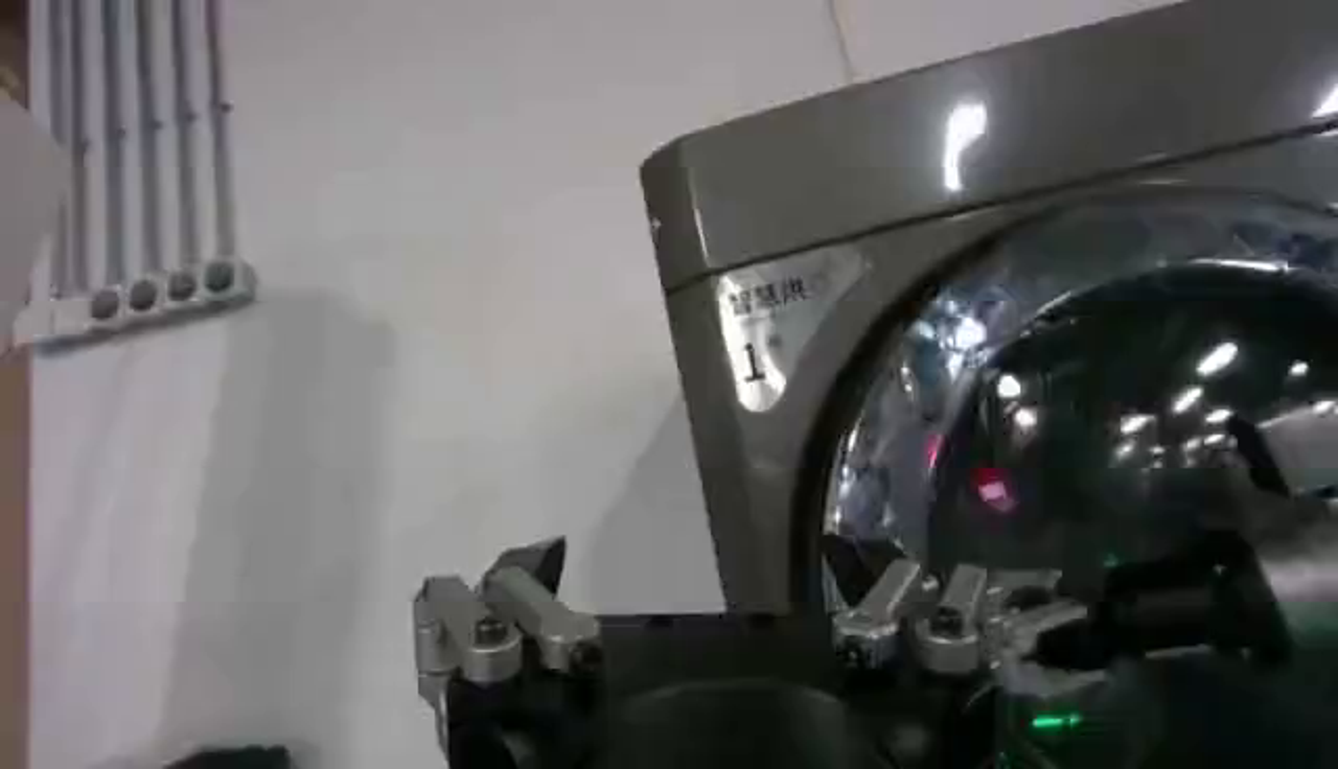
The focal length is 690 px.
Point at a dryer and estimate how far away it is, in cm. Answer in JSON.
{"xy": [996, 251], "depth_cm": 51.8}
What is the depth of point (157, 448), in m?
1.517
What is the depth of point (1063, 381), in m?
0.511
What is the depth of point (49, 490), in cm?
154.4
